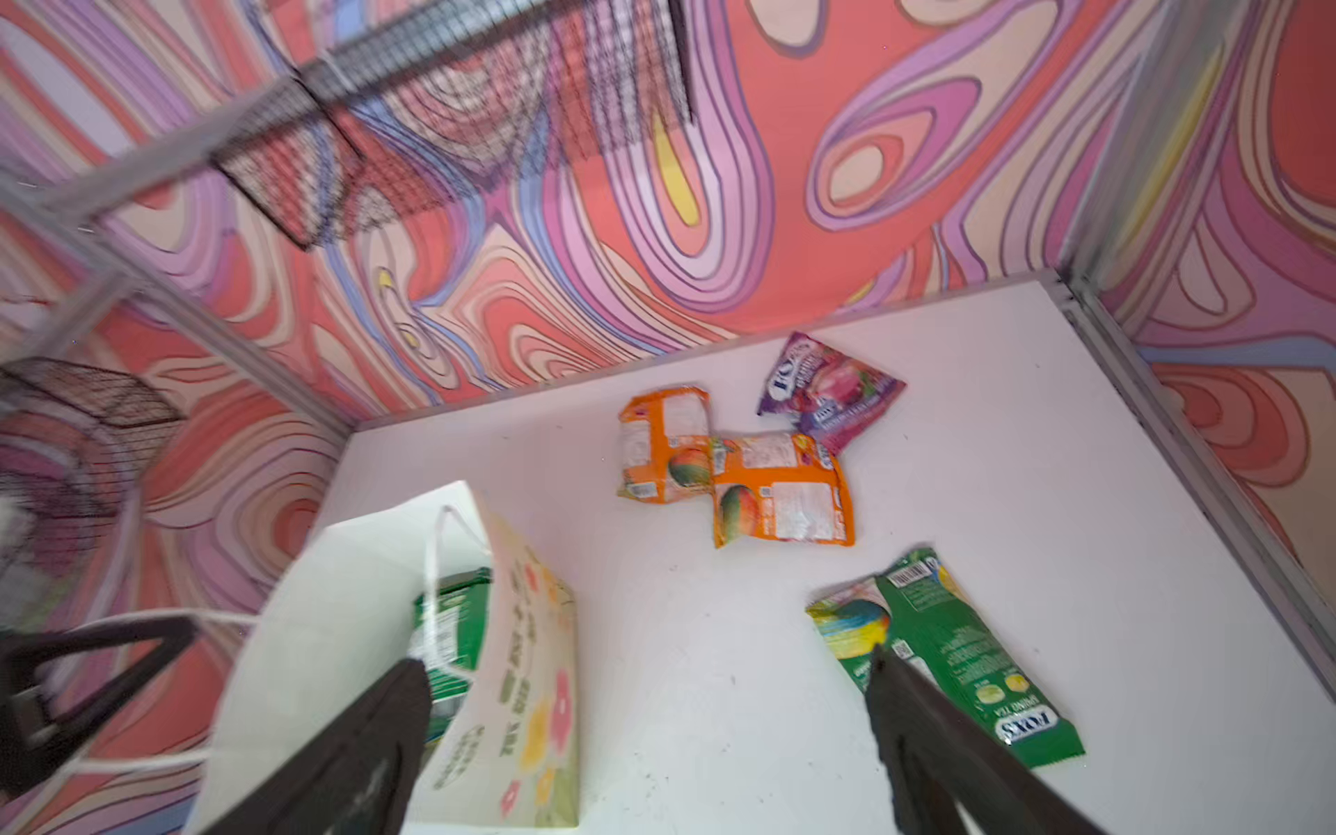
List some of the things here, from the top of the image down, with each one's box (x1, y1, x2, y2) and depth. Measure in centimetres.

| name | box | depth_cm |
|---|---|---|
| black wire basket | [211, 0, 691, 249] | 50.5 |
| purple candy bag | [757, 332, 906, 454] | 54.4 |
| orange candy bag | [619, 386, 711, 504] | 58.7 |
| orange candy bag | [713, 432, 855, 547] | 51.4 |
| white paper bag | [187, 482, 578, 832] | 40.9 |
| green candy bag | [806, 548, 1085, 768] | 41.6 |

